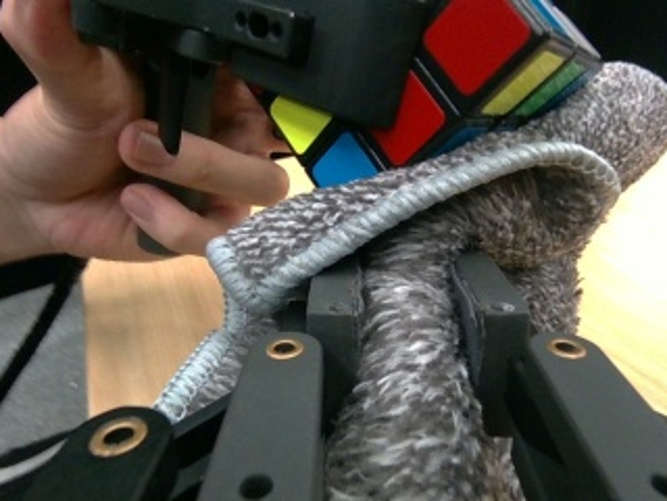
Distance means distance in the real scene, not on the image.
> distance pixel (192, 174) and pixel (663, 57)
around 140.9cm
> distance pixel (146, 151) and pixel (163, 191)
around 3.0cm
> distance pixel (176, 151) and pixel (386, 149)
around 7.3cm
> Quick one: how much further out is pixel (192, 174) than pixel (386, 149)?
around 5.1cm
> How much more distant than pixel (282, 341) is pixel (176, 151)?
around 7.4cm
